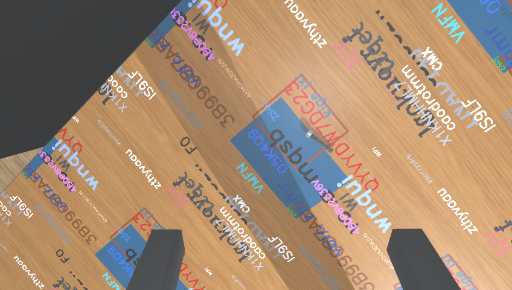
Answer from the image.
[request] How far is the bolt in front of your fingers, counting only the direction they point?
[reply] 0.237 m.
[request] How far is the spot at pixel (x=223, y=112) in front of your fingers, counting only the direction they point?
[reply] 0.271 m.
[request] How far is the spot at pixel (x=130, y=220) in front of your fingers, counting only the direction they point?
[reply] 0.244 m.
